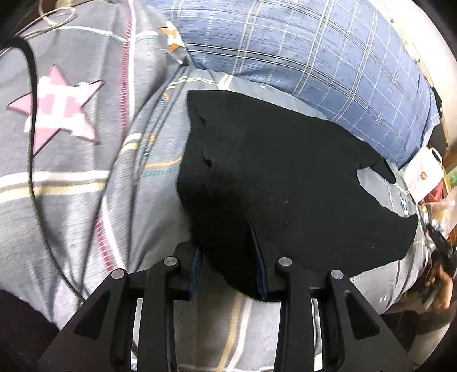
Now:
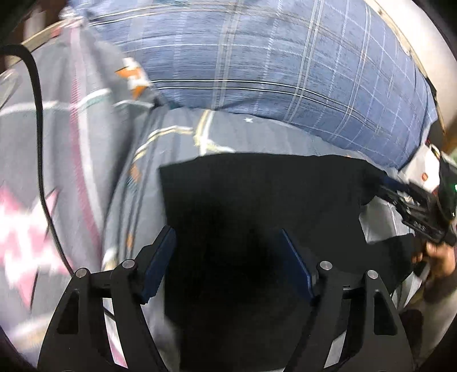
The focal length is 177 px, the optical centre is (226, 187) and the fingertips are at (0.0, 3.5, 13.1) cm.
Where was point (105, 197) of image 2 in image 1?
[141, 99]
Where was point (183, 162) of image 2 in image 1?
[208, 91]
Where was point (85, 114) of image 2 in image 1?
[135, 45]
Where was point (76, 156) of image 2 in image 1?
[123, 68]
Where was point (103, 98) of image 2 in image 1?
[151, 37]
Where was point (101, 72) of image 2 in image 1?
[150, 21]
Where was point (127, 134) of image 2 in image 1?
[163, 70]
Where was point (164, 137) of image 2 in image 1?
[191, 82]
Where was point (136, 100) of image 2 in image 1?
[171, 53]
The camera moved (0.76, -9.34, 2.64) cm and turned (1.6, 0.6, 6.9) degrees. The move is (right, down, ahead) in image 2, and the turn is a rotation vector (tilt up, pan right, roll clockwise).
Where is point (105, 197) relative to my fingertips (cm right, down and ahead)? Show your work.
In image 1: (141, 99)
Lens distortion: too large to triangulate
Depth ~ 14.4 cm
Right of the camera ~ -11.8 cm
Down from the camera ~ 1.0 cm
Offset = (right, down, depth) - fingertips = (-11.8, 1.0, 14.4) - (0.0, 3.5, 13.1) = (-11.8, -2.5, 1.3) cm
Between the fingers? no
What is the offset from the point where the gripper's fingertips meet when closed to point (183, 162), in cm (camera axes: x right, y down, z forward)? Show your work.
In image 1: (208, 91)
Lens distortion: too large to triangulate
Depth ~ 20.2 cm
Right of the camera = (x - centre x) * depth / focal length = (183 - 226) * 20.2 / 177 = -4.9 cm
Down from the camera = (y - centre y) * depth / focal length = (162 - 187) * 20.2 / 177 = -2.9 cm
Offset = (right, down, depth) - fingertips = (-4.9, -2.9, 20.2) - (0.0, 3.5, 13.1) = (-4.9, -6.4, 7.1) cm
Between the fingers? no
